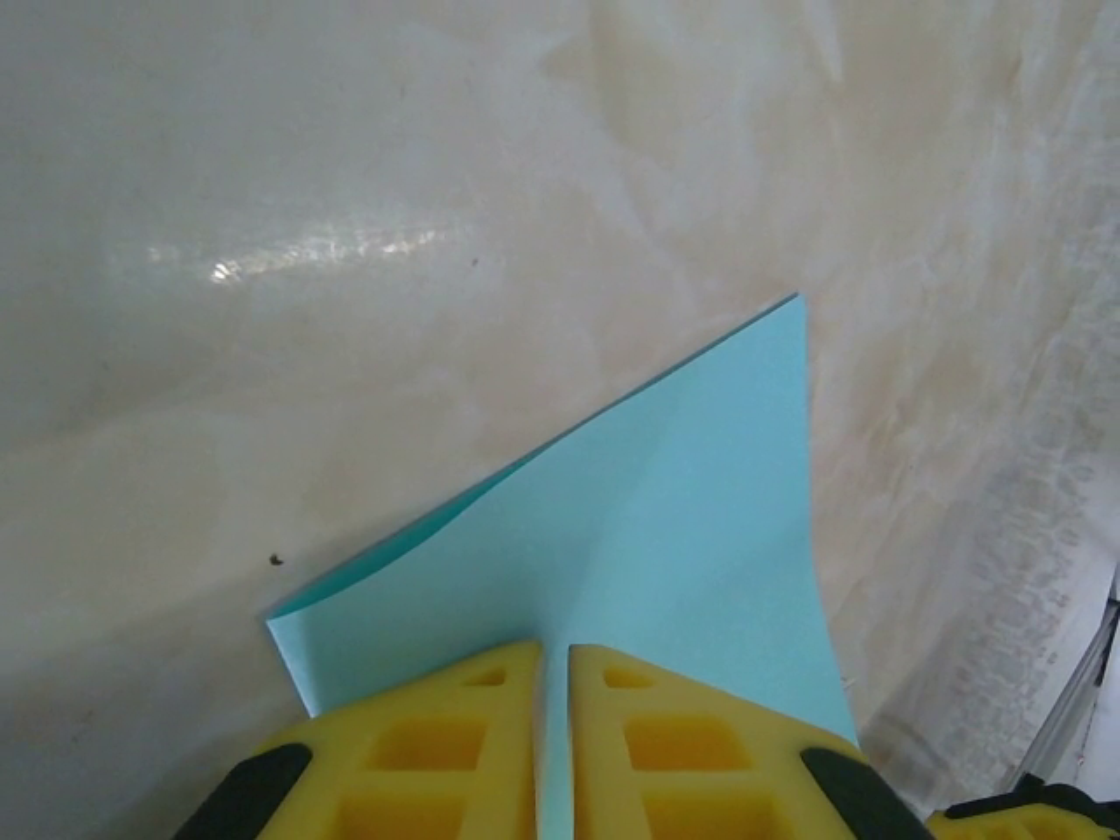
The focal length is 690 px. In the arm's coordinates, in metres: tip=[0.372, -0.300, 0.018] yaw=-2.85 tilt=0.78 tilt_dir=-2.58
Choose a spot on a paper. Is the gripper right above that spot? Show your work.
Paper: at (667, 525)
Going straight down, the gripper lands at: (542, 669)
Error right in the picture ≈ 0.025 m
Error up in the picture ≈ 0.014 m
Picture right, in the arm's axes = (cos(yaw), sin(yaw)) = (cos(-2.85), sin(-2.85)) = (-0.958, -0.287)
Picture up, in the arm's axes = (-sin(yaw), cos(yaw)) = (0.287, -0.958)
Move = error right × picture right + error up × picture up = 0.025 × (-0.958, -0.287) + 0.014 × (0.287, -0.958) = (-0.020, -0.021) m
New position = tip + move = (0.372, -0.300) + (-0.020, -0.021) = (0.352, -0.321) m
Length of the move = √((-0.020)² + (-0.021)²) = 0.029 m
Lined up (within 0.02 m)? 0.029 ≥ 0.02, so no
